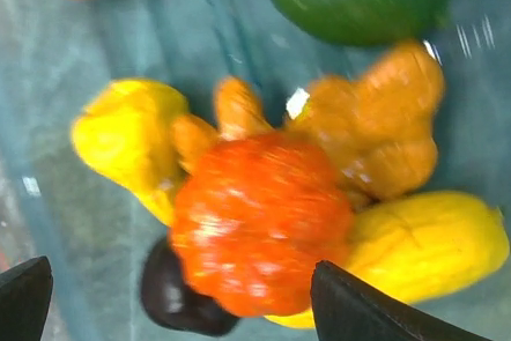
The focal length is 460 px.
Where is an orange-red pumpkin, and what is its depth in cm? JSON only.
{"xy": [261, 239], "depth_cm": 17.9}
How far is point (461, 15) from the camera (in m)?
0.202
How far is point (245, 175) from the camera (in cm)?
18.0
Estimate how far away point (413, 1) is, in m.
0.177
